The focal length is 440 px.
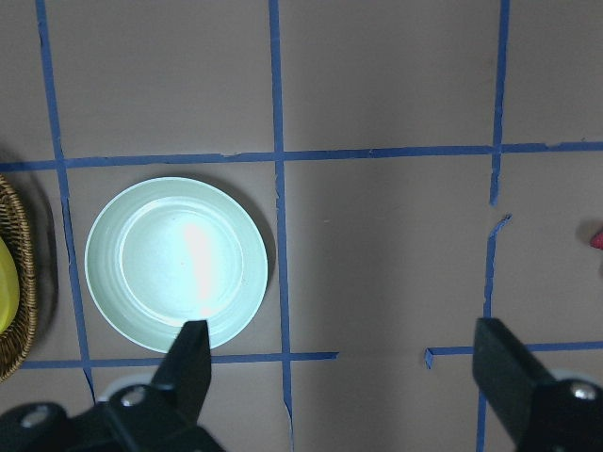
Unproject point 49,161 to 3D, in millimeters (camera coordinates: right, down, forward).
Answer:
(-283, -68, 479)

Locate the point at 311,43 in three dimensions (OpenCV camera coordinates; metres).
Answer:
(0.002, -0.188, 0.459)

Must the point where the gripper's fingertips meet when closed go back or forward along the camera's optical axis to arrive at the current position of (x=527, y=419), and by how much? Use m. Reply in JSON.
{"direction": "back", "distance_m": 0.051}

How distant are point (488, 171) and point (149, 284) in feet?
1.31

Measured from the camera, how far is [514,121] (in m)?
0.48

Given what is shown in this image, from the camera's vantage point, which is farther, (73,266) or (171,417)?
(73,266)

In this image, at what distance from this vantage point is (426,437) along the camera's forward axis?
21.73 inches

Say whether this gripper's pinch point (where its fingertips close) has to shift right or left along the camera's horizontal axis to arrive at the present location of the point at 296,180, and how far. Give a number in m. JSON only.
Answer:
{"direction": "left", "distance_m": 0.026}

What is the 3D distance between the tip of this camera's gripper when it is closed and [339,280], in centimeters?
35.2

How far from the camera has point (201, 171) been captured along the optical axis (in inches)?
19.00

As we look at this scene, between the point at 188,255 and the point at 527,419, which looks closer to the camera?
the point at 527,419

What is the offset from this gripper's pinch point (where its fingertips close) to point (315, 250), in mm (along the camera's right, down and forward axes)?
(-5, -9, 343)

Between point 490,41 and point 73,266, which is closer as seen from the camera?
point 490,41

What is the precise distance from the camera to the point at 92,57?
459 millimetres

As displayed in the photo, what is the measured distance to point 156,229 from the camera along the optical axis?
0.49m

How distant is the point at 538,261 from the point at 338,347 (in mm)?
253

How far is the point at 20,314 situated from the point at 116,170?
0.20 meters

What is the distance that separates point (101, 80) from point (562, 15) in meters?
0.49

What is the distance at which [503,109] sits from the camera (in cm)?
47.5

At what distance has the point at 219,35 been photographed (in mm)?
456

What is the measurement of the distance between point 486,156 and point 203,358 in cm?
43.2

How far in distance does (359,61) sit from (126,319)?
0.38 meters

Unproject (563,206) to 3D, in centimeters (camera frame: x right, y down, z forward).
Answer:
(28.8, -2.0, 49.7)

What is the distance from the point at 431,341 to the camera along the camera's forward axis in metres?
0.53

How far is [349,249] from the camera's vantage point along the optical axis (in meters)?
0.50
